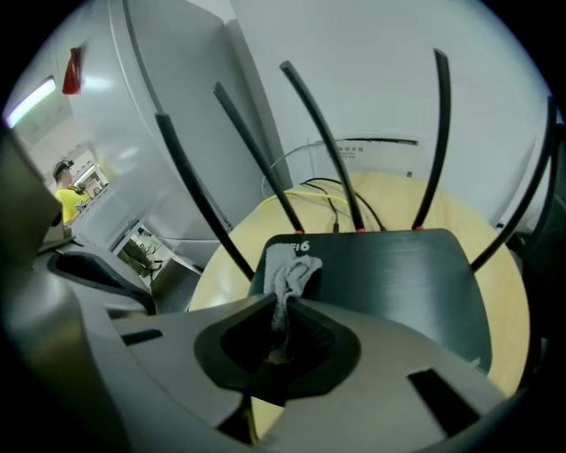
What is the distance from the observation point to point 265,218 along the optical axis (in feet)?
0.964

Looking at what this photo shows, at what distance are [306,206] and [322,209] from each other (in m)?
0.036

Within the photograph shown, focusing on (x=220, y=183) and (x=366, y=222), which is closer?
(x=366, y=222)

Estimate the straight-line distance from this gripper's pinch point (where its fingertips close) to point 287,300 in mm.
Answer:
16

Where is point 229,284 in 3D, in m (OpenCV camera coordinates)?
(-0.085, 0.097, 0.196)

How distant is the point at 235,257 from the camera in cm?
13.9

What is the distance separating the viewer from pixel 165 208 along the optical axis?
0.292 m

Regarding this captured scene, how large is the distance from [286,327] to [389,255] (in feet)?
0.402

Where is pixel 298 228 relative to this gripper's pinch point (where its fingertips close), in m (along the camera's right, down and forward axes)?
(0.029, -0.047, 0.075)

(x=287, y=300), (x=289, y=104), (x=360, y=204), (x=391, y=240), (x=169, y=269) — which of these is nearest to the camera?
(x=287, y=300)

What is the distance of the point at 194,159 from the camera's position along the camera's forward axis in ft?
0.825

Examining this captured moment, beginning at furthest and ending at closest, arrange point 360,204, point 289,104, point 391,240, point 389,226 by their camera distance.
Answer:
point 289,104 > point 360,204 > point 389,226 > point 391,240

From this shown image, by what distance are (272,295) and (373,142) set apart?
15.90 inches

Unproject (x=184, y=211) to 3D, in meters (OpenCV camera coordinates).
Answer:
(-0.239, -0.032, 0.283)

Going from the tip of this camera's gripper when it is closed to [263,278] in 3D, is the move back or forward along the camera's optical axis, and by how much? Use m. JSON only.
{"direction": "forward", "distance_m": 0.034}

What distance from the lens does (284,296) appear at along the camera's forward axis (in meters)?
0.102

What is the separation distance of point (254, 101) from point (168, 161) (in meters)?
0.551

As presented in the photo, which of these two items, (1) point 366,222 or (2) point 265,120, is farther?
(2) point 265,120

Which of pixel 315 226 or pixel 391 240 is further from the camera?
pixel 315 226

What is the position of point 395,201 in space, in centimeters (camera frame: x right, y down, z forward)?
(23.0, -4.7, 22.1)

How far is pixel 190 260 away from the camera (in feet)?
1.912

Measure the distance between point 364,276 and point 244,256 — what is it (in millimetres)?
189

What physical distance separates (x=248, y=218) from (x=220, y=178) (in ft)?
0.479

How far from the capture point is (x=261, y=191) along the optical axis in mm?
567

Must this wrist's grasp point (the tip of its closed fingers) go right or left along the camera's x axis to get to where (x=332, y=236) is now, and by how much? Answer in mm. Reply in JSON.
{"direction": "right", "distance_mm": 68}

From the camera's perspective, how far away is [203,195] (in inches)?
3.94

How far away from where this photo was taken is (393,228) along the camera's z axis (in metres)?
0.183
